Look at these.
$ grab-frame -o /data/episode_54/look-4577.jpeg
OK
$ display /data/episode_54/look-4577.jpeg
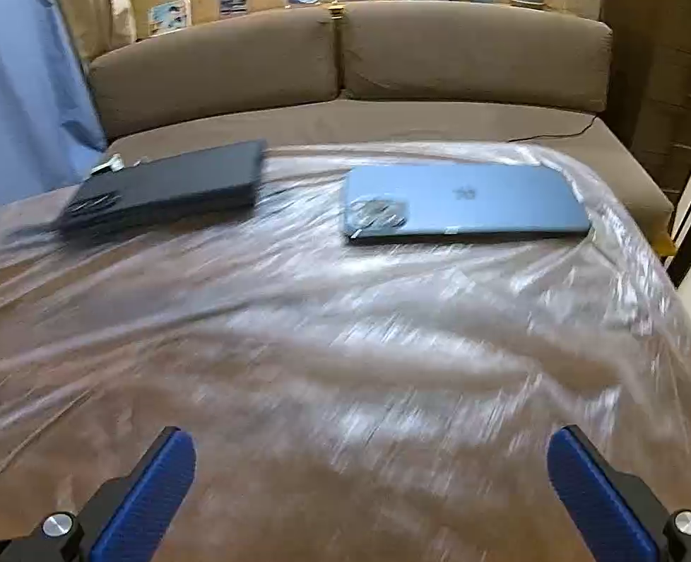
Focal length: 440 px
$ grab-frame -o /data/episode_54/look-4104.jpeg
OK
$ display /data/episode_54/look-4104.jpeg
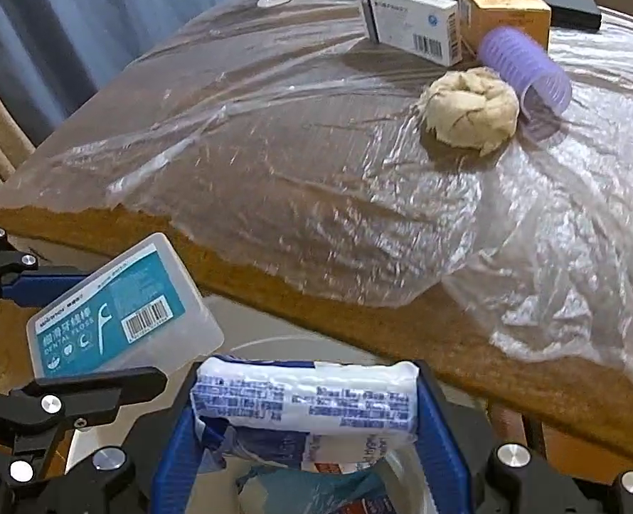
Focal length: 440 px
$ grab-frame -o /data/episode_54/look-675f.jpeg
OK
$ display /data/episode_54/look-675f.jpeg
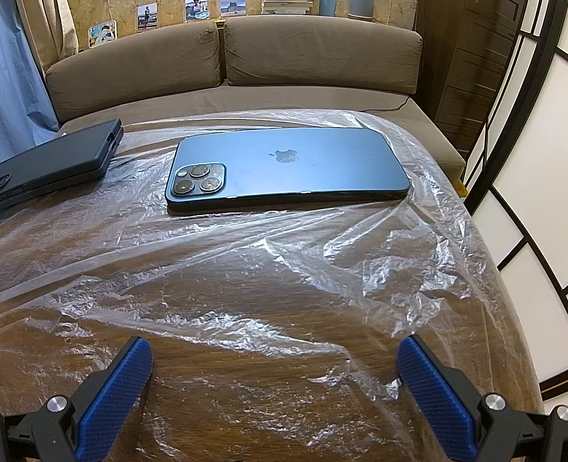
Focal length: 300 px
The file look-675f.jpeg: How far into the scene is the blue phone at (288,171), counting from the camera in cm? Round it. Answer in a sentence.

The blue phone at (288,171) is at a depth of 16 cm.

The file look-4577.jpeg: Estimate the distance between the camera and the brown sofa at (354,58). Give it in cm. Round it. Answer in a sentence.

The estimated depth of the brown sofa at (354,58) from the camera is 127 cm.

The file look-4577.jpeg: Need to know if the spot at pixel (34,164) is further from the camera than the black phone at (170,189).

yes

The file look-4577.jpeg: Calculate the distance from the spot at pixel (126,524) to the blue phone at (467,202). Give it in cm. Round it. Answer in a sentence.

Measured point to point, the spot at pixel (126,524) and the blue phone at (467,202) are 22 cm apart.

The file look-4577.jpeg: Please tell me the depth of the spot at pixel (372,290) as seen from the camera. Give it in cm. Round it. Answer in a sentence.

The spot at pixel (372,290) has a depth from the camera of 20 cm.

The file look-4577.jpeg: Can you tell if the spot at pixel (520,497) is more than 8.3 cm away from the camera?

yes

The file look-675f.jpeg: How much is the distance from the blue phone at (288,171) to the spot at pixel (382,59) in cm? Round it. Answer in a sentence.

The distance from the blue phone at (288,171) to the spot at pixel (382,59) is 130 cm.

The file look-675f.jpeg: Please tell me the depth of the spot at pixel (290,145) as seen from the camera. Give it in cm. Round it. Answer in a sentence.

The camera sees the spot at pixel (290,145) at a depth of 18 cm.

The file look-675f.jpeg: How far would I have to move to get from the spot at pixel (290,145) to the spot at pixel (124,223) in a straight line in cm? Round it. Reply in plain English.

Straight-line distance, the spot at pixel (290,145) to the spot at pixel (124,223): 11 cm.

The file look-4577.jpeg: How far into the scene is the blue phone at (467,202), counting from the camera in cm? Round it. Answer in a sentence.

The blue phone at (467,202) lies at roughly 23 cm from the camera.

